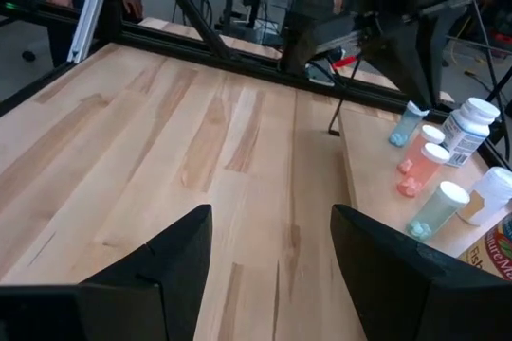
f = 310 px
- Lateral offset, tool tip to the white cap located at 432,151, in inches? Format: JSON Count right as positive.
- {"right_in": 7.1}
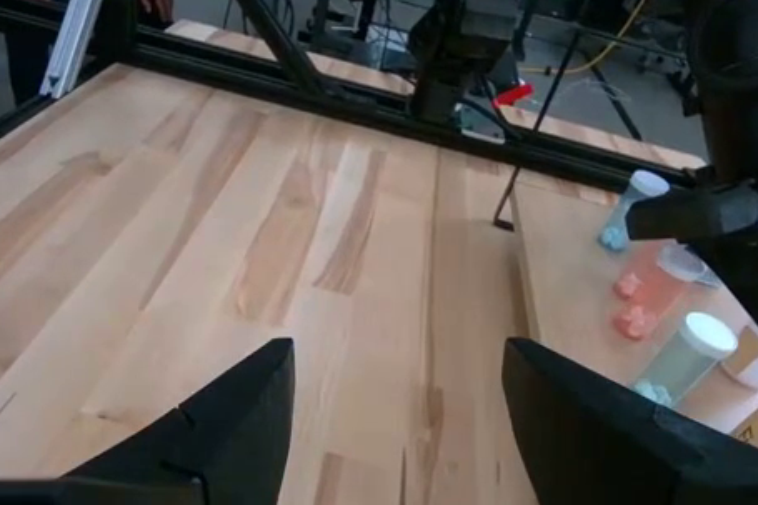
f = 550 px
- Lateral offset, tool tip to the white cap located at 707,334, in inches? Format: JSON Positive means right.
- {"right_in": 6.4}
